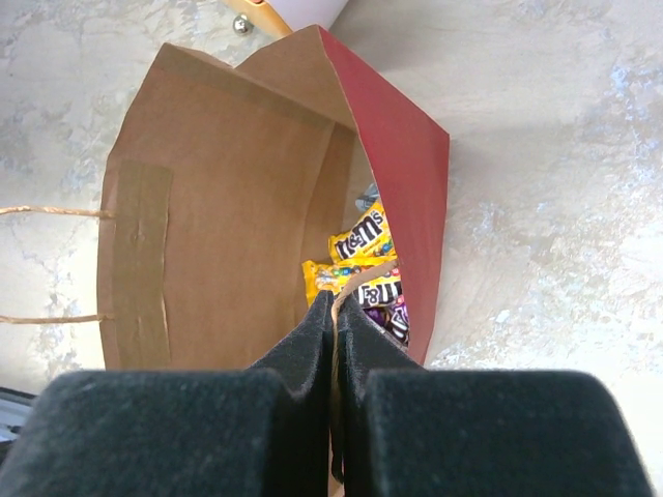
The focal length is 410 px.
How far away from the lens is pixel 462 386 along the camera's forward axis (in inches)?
1.32

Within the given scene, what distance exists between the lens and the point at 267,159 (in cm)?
36.0

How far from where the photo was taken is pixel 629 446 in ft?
0.103

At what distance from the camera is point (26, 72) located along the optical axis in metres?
0.674

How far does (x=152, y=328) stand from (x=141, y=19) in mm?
521

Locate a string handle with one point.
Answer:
(365, 275)

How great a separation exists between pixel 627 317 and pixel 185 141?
42.1 cm

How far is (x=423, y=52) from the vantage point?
0.449 m

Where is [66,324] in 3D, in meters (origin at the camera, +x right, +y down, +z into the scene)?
(-0.434, 0.113, 0.643)

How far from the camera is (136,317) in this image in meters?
0.281

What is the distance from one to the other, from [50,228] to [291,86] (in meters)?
0.569

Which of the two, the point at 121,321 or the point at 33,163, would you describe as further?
the point at 33,163

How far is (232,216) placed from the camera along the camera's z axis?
0.348 meters

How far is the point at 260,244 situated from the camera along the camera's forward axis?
0.381m

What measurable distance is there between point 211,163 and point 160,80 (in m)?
0.074

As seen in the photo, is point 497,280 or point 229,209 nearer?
point 229,209

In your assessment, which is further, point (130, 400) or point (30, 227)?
point (30, 227)

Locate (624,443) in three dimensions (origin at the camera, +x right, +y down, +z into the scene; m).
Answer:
(0.022, 0.015, 0.031)
